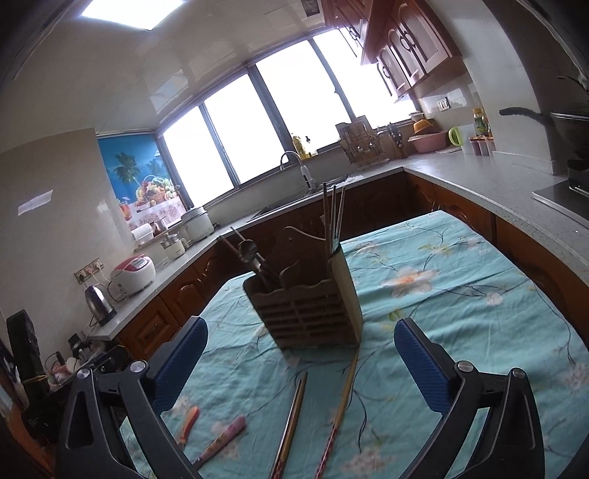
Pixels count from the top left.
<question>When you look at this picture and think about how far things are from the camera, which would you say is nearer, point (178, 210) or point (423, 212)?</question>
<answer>Point (423, 212)</answer>
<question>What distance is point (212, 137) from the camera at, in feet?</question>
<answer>6.2 feet</answer>
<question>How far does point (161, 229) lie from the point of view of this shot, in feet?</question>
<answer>5.6 feet</answer>
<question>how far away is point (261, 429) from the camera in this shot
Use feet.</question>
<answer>0.7 feet</answer>
